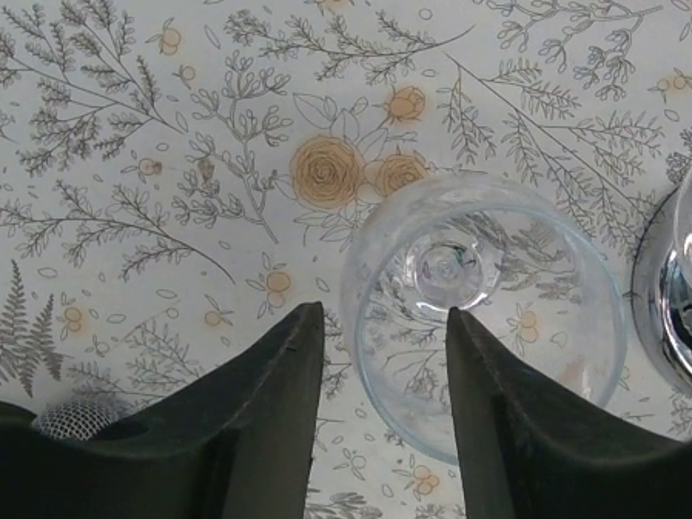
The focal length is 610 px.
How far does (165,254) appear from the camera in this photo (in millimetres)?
340

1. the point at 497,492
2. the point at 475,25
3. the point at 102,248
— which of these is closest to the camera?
the point at 497,492

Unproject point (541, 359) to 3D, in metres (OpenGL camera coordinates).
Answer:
(0.110, -0.056, -0.333)

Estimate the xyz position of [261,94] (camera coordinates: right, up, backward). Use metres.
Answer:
(-0.045, 0.088, -0.324)

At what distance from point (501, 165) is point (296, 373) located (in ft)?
0.792

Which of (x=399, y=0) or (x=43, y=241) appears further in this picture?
(x=43, y=241)

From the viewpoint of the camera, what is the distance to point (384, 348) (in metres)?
0.337

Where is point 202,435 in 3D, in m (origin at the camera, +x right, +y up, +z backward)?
(-0.017, -0.021, -0.073)

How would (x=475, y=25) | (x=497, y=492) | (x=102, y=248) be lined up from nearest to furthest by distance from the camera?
(x=497, y=492), (x=475, y=25), (x=102, y=248)

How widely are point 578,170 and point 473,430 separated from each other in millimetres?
251

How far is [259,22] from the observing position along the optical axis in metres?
0.319

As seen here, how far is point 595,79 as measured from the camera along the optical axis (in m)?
0.310

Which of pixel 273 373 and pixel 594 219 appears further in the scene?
pixel 594 219

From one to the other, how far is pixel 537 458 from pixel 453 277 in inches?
10.77

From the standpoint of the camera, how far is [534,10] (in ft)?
1.009

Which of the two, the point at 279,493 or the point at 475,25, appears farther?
the point at 475,25

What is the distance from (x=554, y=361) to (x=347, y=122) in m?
0.174

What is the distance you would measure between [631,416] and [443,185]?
171mm

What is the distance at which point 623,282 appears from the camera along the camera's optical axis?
0.324m

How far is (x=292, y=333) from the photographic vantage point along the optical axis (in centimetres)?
12.0

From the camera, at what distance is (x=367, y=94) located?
32.0 centimetres

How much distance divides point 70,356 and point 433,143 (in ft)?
0.772

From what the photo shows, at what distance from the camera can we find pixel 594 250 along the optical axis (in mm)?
322
